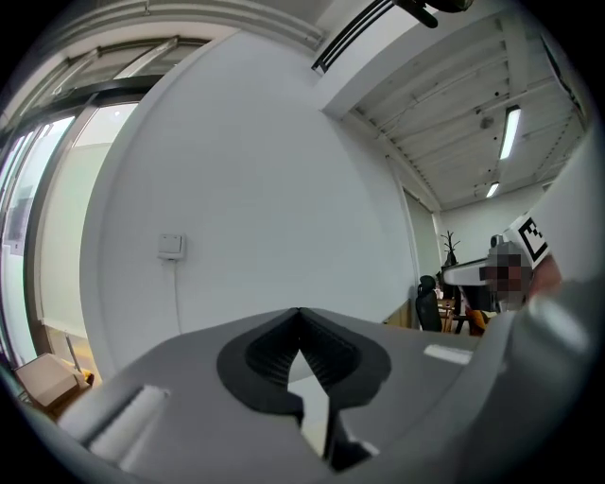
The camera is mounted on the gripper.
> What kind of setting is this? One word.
Office
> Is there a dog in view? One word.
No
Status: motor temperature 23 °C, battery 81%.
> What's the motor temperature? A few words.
23 °C
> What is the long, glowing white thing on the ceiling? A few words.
A ceiling light
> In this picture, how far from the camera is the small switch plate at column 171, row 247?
~349 mm
